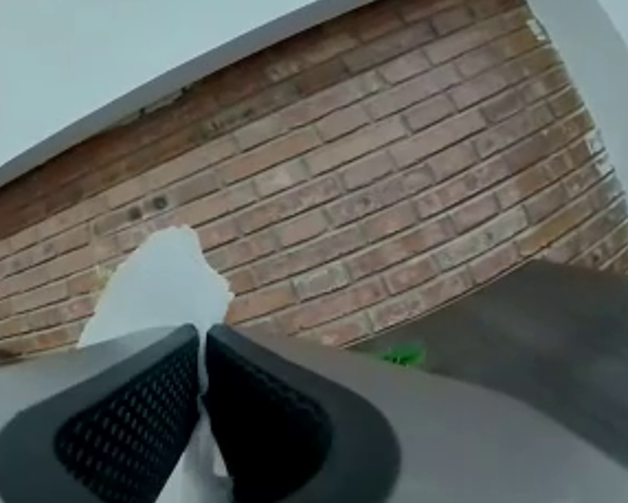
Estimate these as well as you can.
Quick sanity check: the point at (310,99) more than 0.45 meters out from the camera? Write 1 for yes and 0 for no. 1
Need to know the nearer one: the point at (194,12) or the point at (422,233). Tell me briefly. Should be the point at (194,12).
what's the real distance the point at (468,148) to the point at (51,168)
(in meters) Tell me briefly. That's roughly 1.028 meters.
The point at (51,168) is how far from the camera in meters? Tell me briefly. Roughly 0.669 meters.
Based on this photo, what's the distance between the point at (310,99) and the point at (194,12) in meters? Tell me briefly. Estimated: 0.320 meters.
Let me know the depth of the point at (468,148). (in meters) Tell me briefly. Approximately 0.711 meters.
